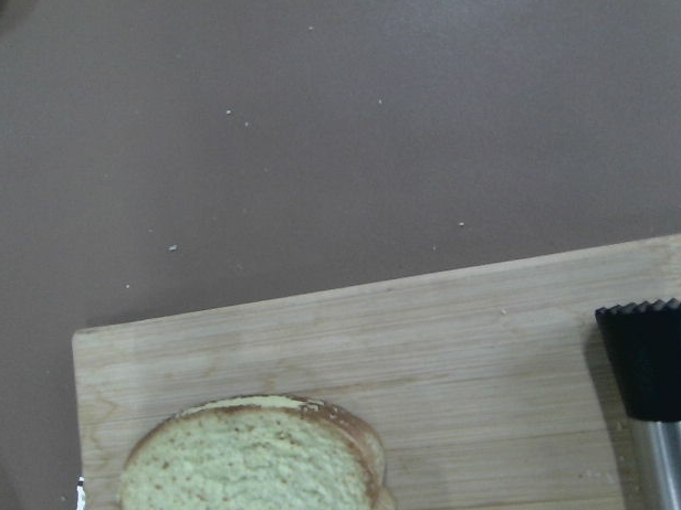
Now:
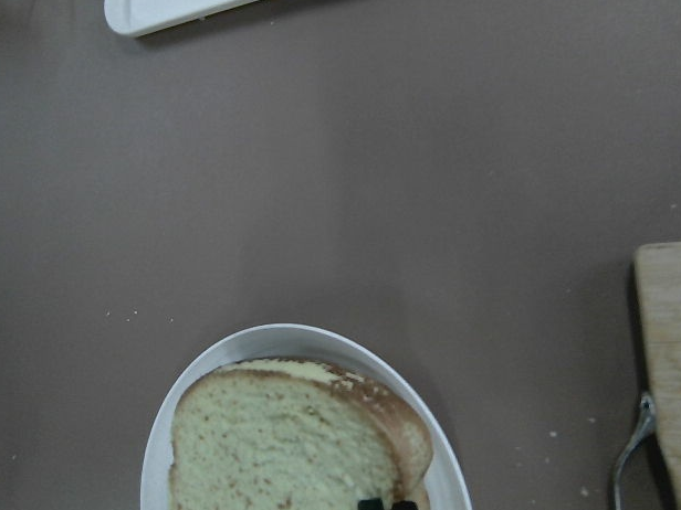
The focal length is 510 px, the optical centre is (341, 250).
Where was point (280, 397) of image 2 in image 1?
moved
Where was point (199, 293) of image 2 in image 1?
out of view
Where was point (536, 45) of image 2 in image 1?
[30, 126]
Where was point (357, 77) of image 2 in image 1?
out of view
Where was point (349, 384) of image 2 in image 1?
moved
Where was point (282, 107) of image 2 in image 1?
out of view
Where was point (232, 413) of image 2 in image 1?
moved
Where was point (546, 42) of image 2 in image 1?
[37, 124]
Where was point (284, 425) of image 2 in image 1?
moved
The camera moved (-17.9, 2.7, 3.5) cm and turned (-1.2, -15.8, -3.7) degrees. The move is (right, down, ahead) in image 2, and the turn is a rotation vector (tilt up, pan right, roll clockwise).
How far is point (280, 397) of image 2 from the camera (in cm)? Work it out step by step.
In image 1: it moved, so can't triangulate
Depth ≈ 18.3 cm
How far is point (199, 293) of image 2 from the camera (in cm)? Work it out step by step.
In image 1: out of view, so can't triangulate
Depth ≈ 34.1 cm
